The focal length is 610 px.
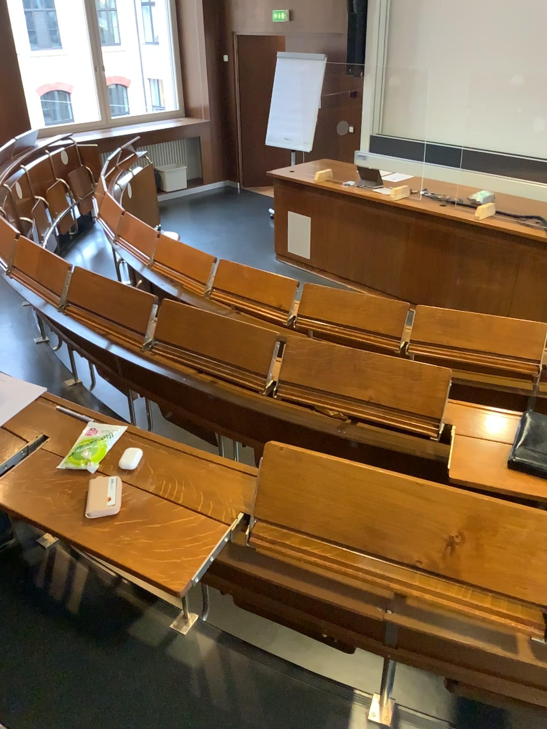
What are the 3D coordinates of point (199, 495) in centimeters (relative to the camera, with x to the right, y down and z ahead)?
(-16, 31, 134)

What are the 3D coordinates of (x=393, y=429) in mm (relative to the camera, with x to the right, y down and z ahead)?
(397, 241, 1994)

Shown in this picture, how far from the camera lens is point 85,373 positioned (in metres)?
3.55

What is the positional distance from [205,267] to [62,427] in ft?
6.22

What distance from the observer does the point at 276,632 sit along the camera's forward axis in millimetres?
2143

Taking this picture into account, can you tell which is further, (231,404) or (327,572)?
(231,404)

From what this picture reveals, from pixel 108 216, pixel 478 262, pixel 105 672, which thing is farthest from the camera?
pixel 478 262

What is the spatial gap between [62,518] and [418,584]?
29.2 inches

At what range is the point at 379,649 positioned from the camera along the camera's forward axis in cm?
156

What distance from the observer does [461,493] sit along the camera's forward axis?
1096mm

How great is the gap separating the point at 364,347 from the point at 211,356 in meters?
0.88

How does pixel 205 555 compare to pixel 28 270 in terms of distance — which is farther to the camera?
pixel 28 270

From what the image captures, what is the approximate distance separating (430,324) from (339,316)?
17.0 inches

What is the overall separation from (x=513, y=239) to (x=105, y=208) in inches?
118

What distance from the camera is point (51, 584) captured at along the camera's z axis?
6.82 feet

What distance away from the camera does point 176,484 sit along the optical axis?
4.50 feet

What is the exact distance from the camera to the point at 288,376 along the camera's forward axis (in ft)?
6.77

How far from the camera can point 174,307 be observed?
2.40 m

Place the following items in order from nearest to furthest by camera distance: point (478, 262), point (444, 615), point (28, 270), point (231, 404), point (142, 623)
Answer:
point (444, 615) → point (142, 623) → point (231, 404) → point (28, 270) → point (478, 262)

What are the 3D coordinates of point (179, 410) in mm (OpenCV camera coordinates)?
(-430, 248, 2814)

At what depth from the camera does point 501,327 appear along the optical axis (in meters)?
2.56

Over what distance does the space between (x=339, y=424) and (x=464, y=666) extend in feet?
2.84

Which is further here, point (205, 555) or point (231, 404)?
point (231, 404)
